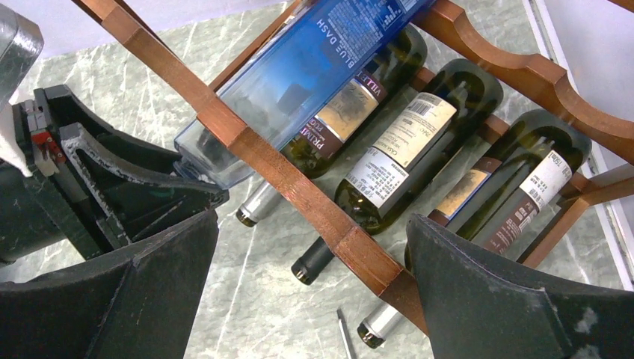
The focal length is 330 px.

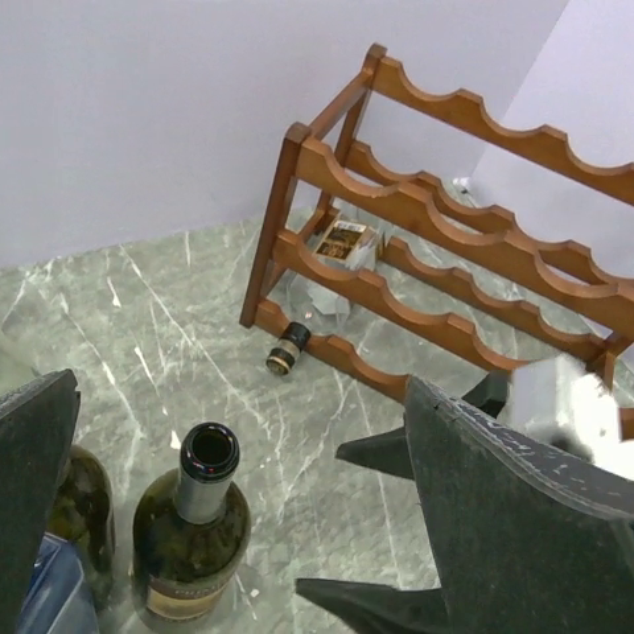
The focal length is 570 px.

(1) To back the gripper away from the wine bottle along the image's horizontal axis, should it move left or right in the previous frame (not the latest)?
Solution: Left
